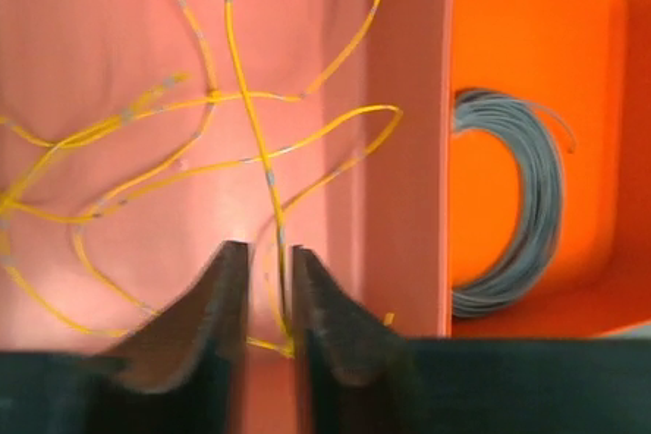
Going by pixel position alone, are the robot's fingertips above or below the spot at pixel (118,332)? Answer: Above.
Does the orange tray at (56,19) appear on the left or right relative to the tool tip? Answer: Left.
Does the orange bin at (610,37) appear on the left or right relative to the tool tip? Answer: Right.
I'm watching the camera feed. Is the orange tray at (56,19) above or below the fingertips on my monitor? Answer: Above.
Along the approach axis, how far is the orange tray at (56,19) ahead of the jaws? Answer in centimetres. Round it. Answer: 10 cm.
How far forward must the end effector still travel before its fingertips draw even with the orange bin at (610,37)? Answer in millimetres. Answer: 199 mm.
